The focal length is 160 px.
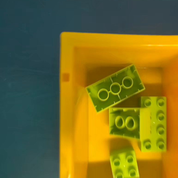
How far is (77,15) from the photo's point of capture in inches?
8.54

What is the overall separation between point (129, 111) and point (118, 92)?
2.5cm

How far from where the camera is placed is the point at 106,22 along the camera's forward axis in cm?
21.1

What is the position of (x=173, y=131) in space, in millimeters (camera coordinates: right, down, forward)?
(91, 43, 152)

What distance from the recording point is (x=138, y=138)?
16.7 cm

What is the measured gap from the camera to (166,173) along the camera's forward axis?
0.166 metres

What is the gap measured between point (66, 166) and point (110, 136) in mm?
82

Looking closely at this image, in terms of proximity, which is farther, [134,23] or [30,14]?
[30,14]

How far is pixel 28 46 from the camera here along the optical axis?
0.224 meters

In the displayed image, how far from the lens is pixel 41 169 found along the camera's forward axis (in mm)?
212

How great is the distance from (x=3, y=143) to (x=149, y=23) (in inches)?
9.42

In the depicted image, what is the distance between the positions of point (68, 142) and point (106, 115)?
8.1 cm

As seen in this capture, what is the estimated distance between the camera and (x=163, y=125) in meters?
0.171

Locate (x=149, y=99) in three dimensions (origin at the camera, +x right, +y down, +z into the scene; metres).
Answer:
(0.073, 0.012, 0.176)

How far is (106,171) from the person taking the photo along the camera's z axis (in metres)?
0.197

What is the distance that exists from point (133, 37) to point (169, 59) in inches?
2.30

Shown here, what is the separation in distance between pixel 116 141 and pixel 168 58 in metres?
0.115

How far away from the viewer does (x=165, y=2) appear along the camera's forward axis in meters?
0.200

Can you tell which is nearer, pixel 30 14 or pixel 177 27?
pixel 177 27

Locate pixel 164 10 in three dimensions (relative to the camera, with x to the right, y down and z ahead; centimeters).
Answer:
(10.3, -10.0, 20.0)
